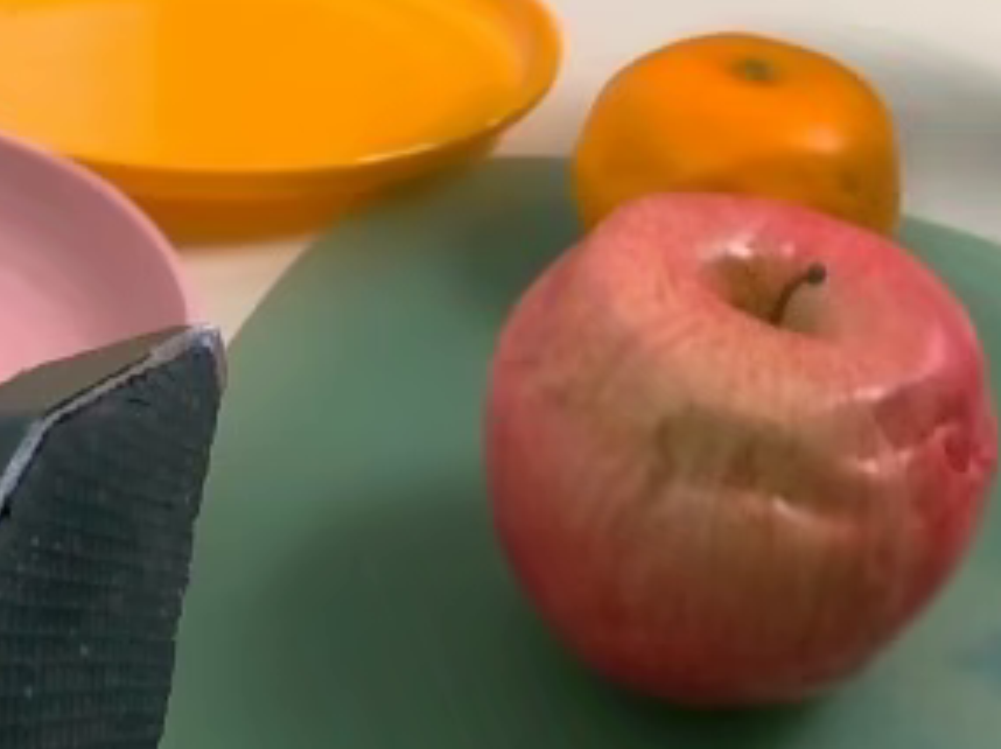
The real-world width of the apple near (736, 404) is close to 7.6 centimetres.
Relative to the camera, the apple near (736, 404) sits at a depth of 18.7 centimetres.
